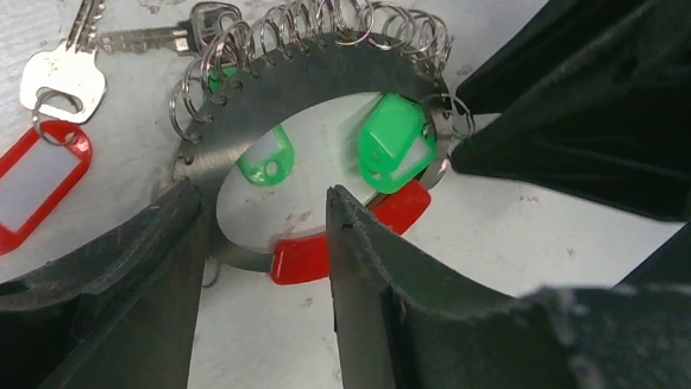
### If the red-tagged key seen at 29,181 and the red tag seen at 299,252 traded places in a tray, with the red-tagged key seen at 29,181 moving to where the red tag seen at 299,252 is, which way in the image would the red-tagged key seen at 29,181 move, left or right?
Right

### Suppose the picture is drawn on a screen starting at its top row. Which shows up first, the green tag seen at 267,158 or the red tag seen at 299,252?
The green tag

### To tow the red-tagged key seen at 29,181 further from the centre of the photo, which side of it should the rope be tied to, left or right?
Left

### Should a gripper that must stay clear of the green-tagged key seen at 396,146 avoid moving left from the green tag seen at 267,158, as seen by the camera?
No

### If each object's y is its pixel distance from the top edge of the image, which is nearer zero, the red tag seen at 299,252 or the red-tagged key seen at 29,181?
The red-tagged key

